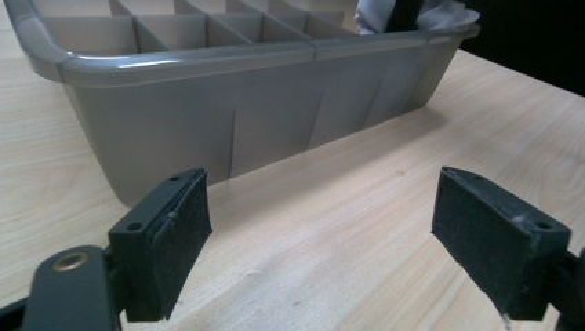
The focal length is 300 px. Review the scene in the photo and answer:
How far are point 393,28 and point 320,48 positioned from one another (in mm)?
141

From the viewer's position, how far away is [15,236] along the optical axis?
130mm

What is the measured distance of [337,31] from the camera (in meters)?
0.302

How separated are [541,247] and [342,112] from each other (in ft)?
0.511

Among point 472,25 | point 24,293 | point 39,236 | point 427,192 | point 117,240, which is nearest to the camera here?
point 117,240

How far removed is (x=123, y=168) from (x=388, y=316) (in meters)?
0.134

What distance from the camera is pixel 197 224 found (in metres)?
0.089

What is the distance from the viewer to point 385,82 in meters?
0.215

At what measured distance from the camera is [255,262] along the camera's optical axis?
14.0cm

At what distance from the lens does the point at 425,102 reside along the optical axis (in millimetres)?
295

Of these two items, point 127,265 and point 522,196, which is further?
point 522,196

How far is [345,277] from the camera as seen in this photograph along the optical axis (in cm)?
14.2

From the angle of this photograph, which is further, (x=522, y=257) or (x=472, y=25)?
(x=472, y=25)

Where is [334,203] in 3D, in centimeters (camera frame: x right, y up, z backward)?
(2.5, -2.2, -17.8)

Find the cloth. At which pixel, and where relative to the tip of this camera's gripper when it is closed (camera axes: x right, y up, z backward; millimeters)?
[443,15], offset (118, 134, -137)

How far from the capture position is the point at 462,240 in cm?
8.1

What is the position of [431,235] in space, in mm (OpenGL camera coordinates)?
(79, -40, -171)

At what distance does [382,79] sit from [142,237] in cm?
19.1
